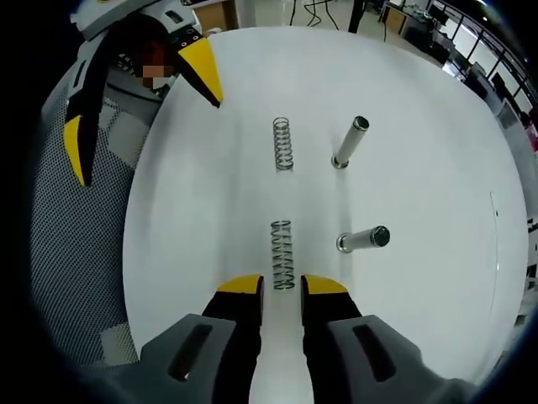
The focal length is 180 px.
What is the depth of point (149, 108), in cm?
18.5
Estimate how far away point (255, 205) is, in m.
0.145
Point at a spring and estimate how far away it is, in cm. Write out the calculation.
Position in the image: (281, 229)
Opposite edges: (280, 220), (284, 289)
Size in the image = sqrt((284 - 280)^2 + (289 - 220)^2) = 69 px
Real size ≈ 5.4 cm
Depth = focal length * real size / size in the image = 180 * 5.4 / 69 = 14.1 cm
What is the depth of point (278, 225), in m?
0.139
